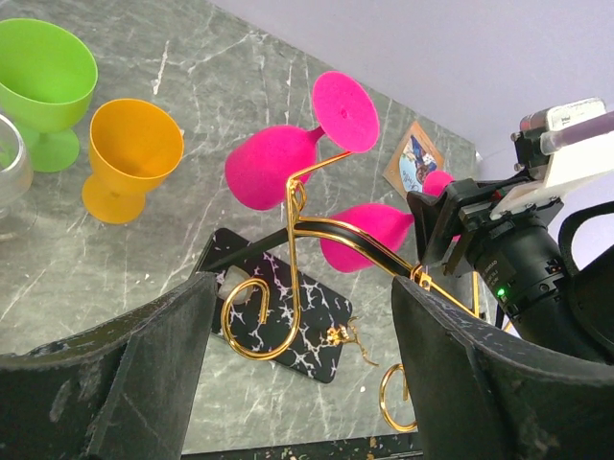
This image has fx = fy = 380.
Determine the left-right offset of the green goblet at pixel (43, 77) from the fingertips. In cm, please. Left: 26.8 cm
How far would the fingers have to move in a straight line to touch the orange goblet at pixel (135, 153)? In cm, please. 34.3 cm
